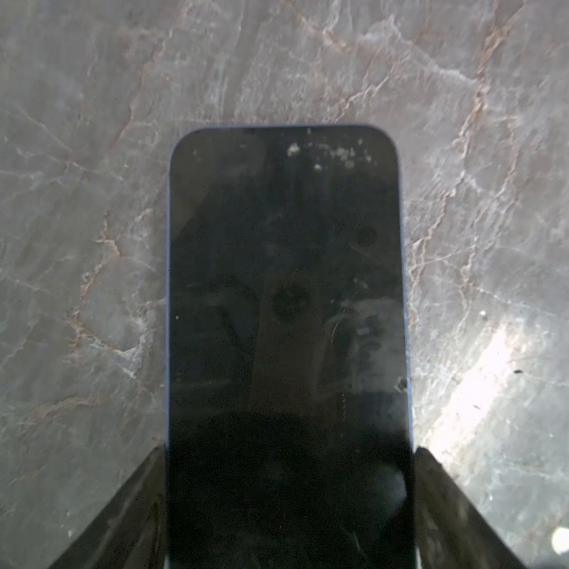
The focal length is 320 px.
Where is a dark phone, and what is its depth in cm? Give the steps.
Position in the image: (291, 471)
Opposite edges: (168, 347), (405, 347)
Span in the image = 405 − 168 = 237 px
Physical span ≈ 6.8 cm
Depth = focal length × physical span / span in the image = 320 × 6.8 / 237 = 9.2 cm
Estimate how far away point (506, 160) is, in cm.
11.9
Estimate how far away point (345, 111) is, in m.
0.120
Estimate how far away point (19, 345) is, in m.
0.119
